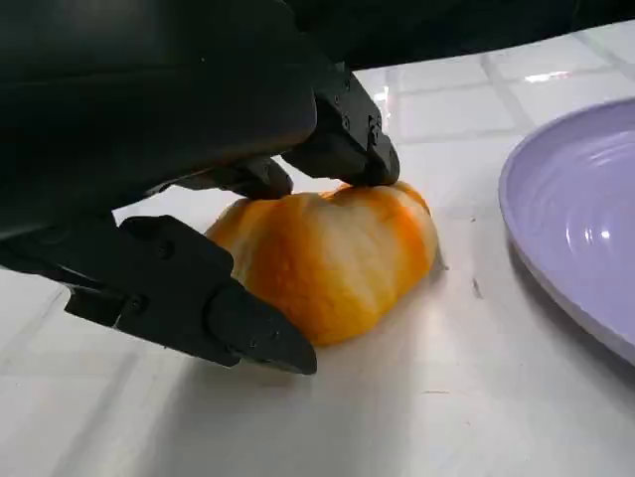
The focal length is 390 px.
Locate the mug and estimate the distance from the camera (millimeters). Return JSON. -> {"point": null, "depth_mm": null}
